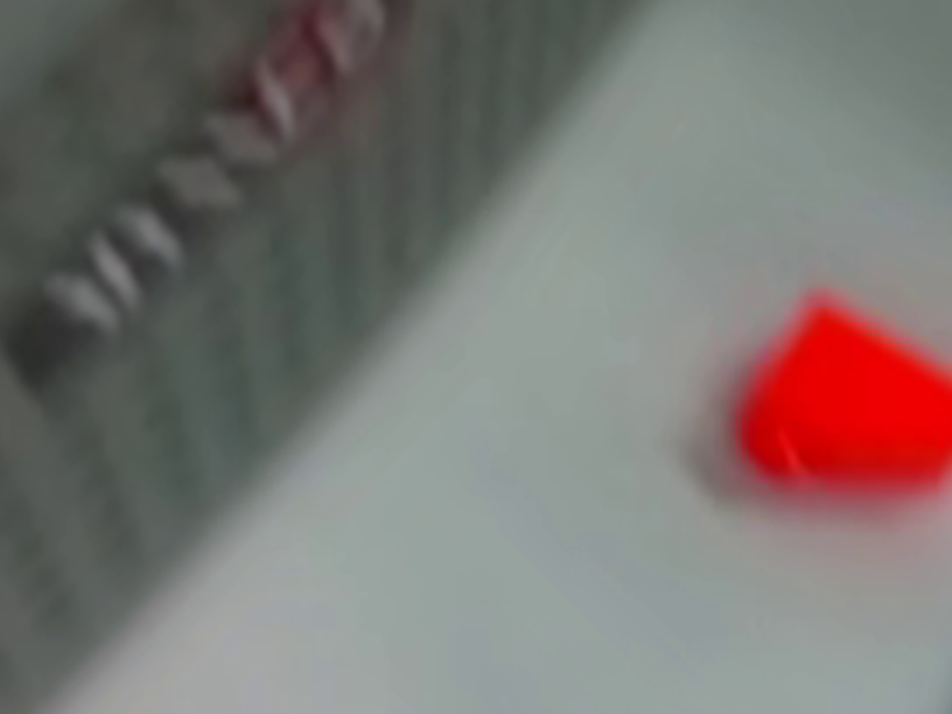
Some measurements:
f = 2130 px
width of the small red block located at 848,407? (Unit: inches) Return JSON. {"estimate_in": 1}
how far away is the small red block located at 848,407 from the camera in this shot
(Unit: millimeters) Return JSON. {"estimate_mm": 301}
